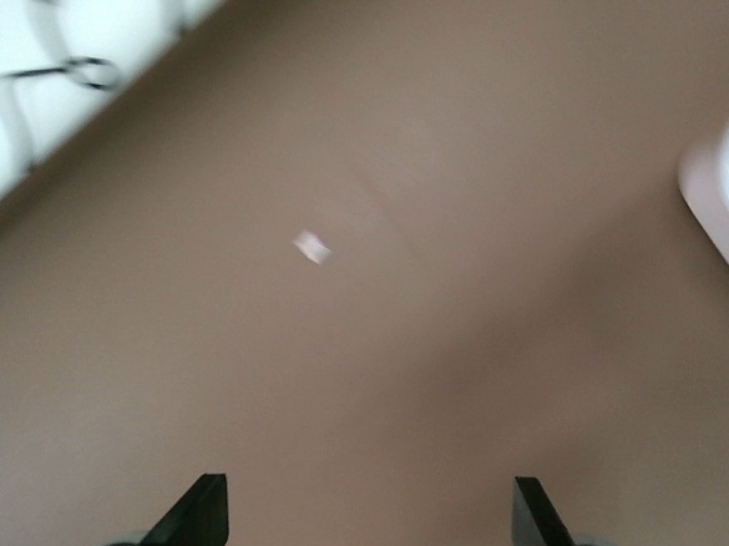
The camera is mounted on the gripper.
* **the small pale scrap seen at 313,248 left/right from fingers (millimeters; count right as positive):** -93
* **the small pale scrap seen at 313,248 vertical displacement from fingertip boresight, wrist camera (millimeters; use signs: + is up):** 92
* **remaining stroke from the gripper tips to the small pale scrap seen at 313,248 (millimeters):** 403
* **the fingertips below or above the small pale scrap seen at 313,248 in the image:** below
